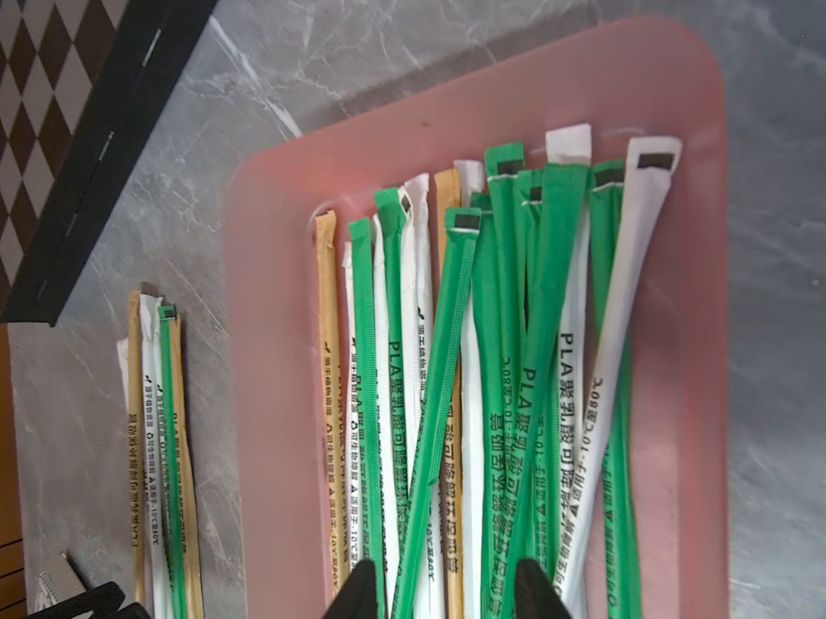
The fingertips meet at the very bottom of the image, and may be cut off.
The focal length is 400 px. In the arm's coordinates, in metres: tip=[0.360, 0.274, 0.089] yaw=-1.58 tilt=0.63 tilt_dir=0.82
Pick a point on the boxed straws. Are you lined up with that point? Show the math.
Boxed straws: pixel (496, 313)
Going straight down, the gripper lands at: (530, 493)
Offset right in the picture: about -0.016 m
Offset up in the picture: about 0.062 m
Picture right, in the arm's axes = (cos(yaw), sin(yaw)) = (cos(-1.58), sin(-1.58)) = (-0.009, -1.000)
Picture up, in the arm's axes = (-sin(yaw), cos(yaw)) = (1.000, -0.009)
Move = offset right * picture right + offset up * picture up = -0.016 * (-0.009, -1.000) + 0.062 * (1.000, -0.009) = (0.062, 0.015) m
Goal = tip + move = (0.360, 0.274) + (0.062, 0.015) = (0.422, 0.289) m
Distance to move = sqrt(0.062^2 + 0.015^2) = 0.064 m
Lined up (within 0.02 m)? 0.064 >= 0.02, so no
